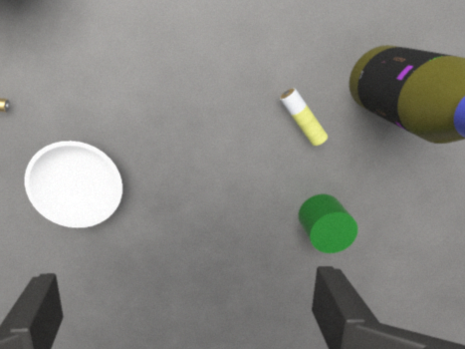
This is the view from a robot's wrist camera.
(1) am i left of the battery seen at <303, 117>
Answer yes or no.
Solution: Yes
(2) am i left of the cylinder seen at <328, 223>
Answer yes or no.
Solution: Yes
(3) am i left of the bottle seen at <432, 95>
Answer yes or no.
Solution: Yes
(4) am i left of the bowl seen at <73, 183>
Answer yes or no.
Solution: No
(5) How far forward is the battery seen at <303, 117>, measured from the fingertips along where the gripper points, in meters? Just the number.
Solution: 0.174
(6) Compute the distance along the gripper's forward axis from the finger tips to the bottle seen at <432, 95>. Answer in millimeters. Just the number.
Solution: 99
